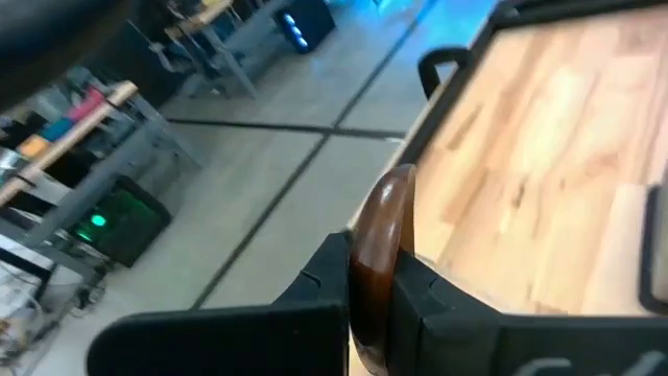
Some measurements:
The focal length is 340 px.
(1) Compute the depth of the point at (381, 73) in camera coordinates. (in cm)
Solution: I'd estimate 258.5 cm.
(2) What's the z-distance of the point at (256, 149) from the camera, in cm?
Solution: I'd say 271.9 cm.
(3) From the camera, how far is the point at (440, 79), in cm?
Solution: Approximately 62.2 cm.
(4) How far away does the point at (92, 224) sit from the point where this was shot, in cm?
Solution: I'd estimate 222.7 cm.
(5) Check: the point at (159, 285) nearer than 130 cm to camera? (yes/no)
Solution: No
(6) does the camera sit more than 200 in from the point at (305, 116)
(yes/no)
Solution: No
